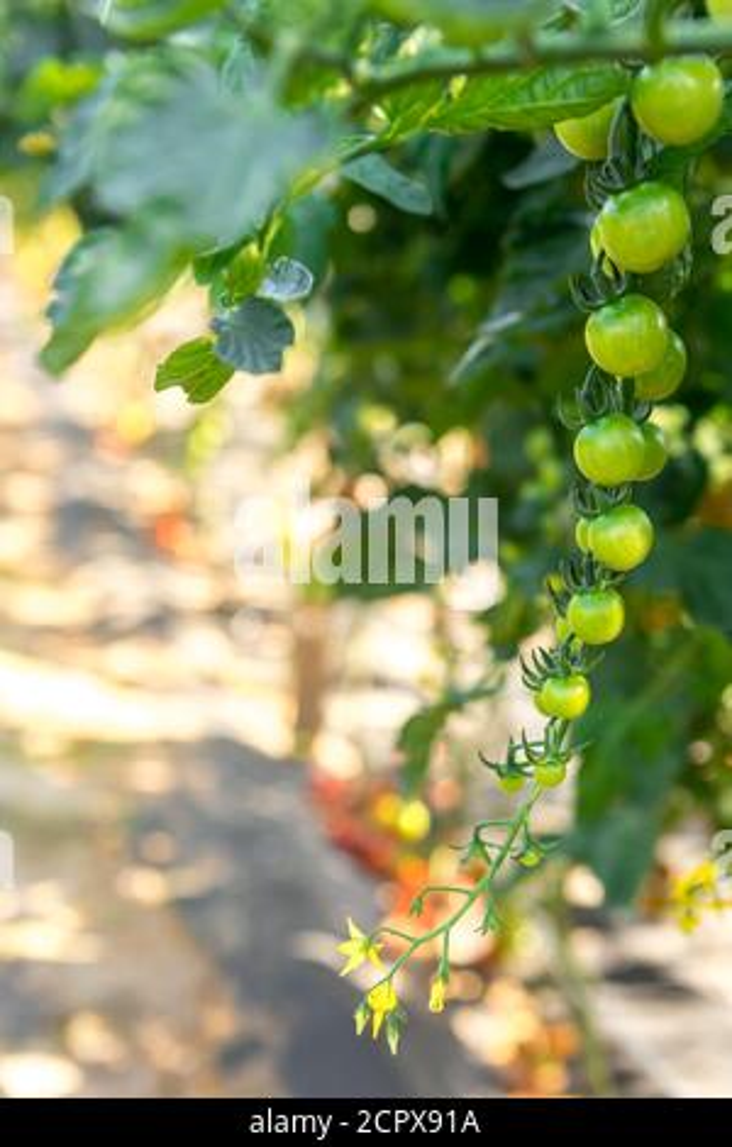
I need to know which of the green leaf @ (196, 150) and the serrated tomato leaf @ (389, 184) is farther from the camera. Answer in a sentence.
It would be the serrated tomato leaf.
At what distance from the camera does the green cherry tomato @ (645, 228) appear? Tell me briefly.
About 59.2 cm from the camera.
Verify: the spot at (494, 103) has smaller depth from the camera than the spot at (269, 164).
no
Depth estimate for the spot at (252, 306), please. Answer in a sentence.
I'd estimate 68.9 cm.
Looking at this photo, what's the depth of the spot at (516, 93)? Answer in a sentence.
It's about 61.1 cm away.
